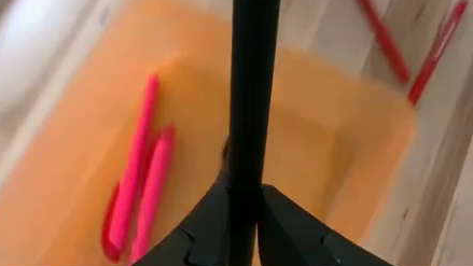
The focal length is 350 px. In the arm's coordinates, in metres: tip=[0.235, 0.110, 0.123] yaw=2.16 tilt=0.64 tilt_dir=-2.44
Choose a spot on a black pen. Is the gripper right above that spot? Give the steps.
Black pen: at (252, 74)
Going straight down, the gripper lands at: (249, 202)
Gap right in the image ≈ 0.002 m
Gap up in the image ≈ 0.024 m
Image right, in the arm's axes = (cos(yaw), sin(yaw)) = (cos(2.16), sin(2.16)) = (-0.556, 0.831)
Image up, in the arm's axes = (-sin(yaw), cos(yaw)) = (-0.831, -0.556)
Move = gap right · image right + gap up · image up = 0.002 · (-0.556, 0.831) + 0.024 · (-0.831, -0.556) = (-0.021, -0.012) m
Target = tip + move = (0.235, 0.110) + (-0.021, -0.012) = (0.214, 0.098) m
Distance to move = √((-0.021)² + (-0.012)²) = 0.024 m
Lined up (within 0.02 m)? 0.024 ≥ 0.02, so no
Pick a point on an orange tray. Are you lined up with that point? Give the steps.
Orange tray: at (322, 117)
Going straight down, the gripper lands at: (249, 202)
Gap right in the image ≈ 0.056 m
Gap up in the image ≈ 0.076 m
Image right, in the arm's axes = (cos(yaw), sin(yaw)) = (cos(2.16), sin(2.16)) = (-0.556, 0.831)
Image up, in the arm's axes = (-sin(yaw), cos(yaw)) = (-0.831, -0.556)
Move = gap right · image right + gap up · image up = 0.056 · (-0.556, 0.831) + 0.076 · (-0.831, -0.556) = (-0.094, 0.004) m
Target = tip + move = (0.235, 0.110) + (-0.094, 0.004) = (0.141, 0.114) m
Distance to move = √((-0.094)² + 0.004²) = 0.094 m
Lined up (within 0.02 m)? 0.094 ≥ 0.02, so no
